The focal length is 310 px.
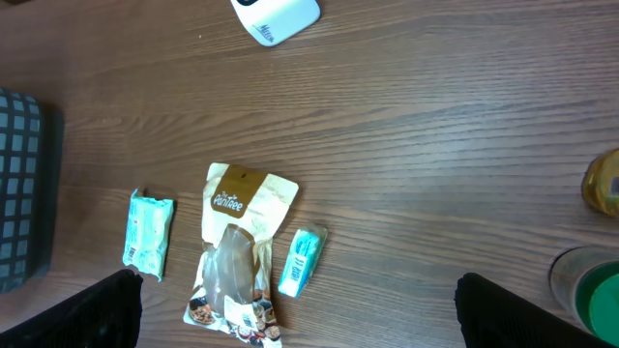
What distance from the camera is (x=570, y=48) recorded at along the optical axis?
29.8cm

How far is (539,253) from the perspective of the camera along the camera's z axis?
0.985 feet

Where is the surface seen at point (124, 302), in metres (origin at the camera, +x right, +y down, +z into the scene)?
(-0.050, 0.036, 0.085)

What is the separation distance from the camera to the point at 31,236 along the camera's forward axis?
55.9 centimetres

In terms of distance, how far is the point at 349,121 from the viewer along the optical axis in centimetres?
37.8

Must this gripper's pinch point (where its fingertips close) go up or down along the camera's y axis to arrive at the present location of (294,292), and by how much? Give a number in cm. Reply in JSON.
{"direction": "down", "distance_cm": 9.7}

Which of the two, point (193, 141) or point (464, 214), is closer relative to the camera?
point (464, 214)

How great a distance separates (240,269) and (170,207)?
0.556 ft

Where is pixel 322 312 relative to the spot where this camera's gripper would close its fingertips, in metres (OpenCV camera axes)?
(0.020, 0.137, 0.287)

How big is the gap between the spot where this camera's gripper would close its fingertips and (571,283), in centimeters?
26.8

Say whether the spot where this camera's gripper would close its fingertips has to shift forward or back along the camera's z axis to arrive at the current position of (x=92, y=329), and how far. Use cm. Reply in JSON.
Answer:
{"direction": "back", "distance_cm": 2.2}

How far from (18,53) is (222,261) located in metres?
0.684

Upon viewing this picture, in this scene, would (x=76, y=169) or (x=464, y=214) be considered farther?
(x=76, y=169)

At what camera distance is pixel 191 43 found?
1.574 ft

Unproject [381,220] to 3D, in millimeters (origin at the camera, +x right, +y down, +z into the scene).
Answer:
(86, 56, 359)

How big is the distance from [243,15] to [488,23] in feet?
0.888

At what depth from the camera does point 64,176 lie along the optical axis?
1.926 feet

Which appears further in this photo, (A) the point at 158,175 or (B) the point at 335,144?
(A) the point at 158,175

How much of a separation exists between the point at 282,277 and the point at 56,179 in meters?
0.521

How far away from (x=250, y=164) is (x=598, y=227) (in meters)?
0.377

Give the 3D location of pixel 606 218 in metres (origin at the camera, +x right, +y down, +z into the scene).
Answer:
(0.273, 0.042, 0.282)

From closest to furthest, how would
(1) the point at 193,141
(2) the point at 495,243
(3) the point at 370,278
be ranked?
(2) the point at 495,243, (3) the point at 370,278, (1) the point at 193,141

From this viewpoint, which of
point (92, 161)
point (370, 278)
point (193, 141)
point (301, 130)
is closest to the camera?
point (370, 278)

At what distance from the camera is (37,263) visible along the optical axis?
1.892ft

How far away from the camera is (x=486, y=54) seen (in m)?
0.325

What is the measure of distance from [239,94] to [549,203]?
15.14 inches

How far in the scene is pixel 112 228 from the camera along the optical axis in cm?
53.0
